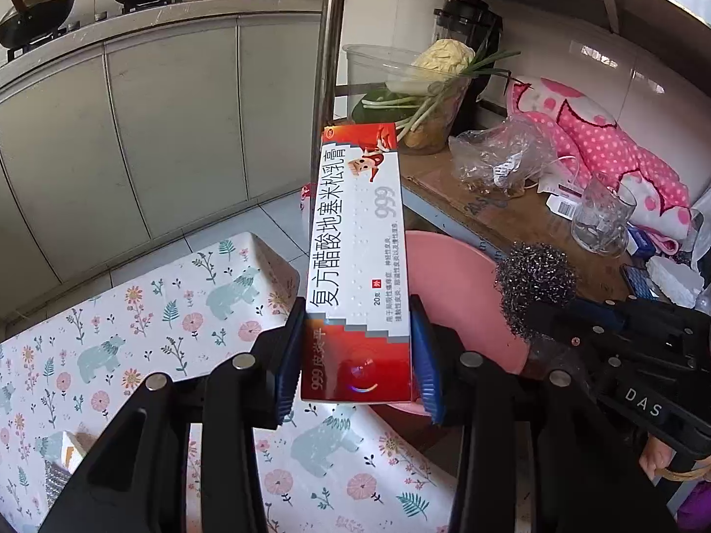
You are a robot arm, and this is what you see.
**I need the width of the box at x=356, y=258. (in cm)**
3.9 cm

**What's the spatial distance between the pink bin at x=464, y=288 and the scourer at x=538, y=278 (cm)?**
24.3 cm

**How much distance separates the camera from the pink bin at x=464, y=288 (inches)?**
15.1 in

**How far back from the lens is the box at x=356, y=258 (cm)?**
11.8 cm

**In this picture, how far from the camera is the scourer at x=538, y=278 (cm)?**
15.0 cm

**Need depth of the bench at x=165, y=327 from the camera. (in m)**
0.239 m

